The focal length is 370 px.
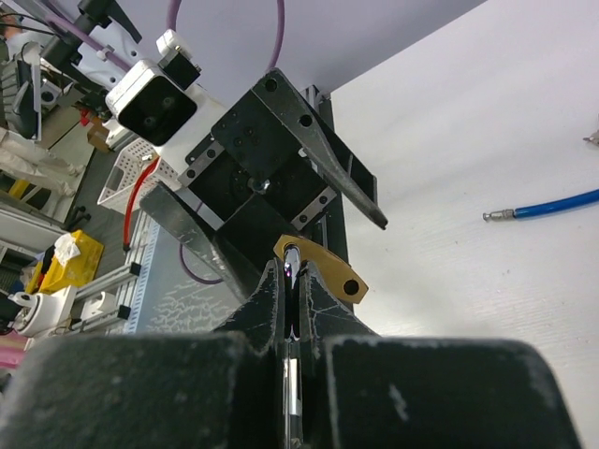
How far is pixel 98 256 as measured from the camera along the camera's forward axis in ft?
10.074

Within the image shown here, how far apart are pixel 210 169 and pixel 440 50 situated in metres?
0.530

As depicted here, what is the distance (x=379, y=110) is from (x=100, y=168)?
14.442ft

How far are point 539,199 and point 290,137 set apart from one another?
1.059 feet

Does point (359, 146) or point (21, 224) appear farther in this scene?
point (21, 224)

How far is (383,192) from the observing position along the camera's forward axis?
1.793 feet

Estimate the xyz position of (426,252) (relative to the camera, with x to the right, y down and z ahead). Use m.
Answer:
(0.161, 0.033, 0.462)

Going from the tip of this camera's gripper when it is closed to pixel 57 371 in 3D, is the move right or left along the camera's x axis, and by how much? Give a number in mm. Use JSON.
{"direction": "left", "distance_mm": 20}

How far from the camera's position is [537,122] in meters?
0.451

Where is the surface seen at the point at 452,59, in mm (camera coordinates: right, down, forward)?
(247, -268, 583)

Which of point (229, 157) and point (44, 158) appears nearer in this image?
point (229, 157)

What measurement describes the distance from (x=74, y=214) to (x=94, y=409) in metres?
4.640

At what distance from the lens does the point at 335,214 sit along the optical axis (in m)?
0.586

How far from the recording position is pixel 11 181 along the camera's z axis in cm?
419.0

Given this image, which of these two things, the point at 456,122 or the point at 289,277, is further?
the point at 456,122

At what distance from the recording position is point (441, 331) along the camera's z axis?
1.335 feet

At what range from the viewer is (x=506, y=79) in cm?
50.6

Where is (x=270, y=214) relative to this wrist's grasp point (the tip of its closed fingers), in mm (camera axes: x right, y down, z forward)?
(-18, -24, 102)

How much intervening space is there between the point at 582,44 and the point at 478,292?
13.80 inches

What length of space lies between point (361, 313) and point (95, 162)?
4.851 m

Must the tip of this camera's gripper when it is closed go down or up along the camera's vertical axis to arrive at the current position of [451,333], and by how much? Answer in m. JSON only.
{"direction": "down", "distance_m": 0.102}

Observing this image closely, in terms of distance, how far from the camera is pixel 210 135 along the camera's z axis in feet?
0.824

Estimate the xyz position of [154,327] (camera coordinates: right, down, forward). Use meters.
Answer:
(-0.288, 0.204, 0.726)

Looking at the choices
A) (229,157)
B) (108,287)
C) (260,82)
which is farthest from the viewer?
(108,287)

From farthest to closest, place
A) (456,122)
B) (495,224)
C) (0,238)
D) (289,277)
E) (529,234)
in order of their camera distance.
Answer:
(0,238), (456,122), (495,224), (529,234), (289,277)

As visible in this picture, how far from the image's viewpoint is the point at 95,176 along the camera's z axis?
4215mm

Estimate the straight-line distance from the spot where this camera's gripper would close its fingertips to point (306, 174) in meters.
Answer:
0.128
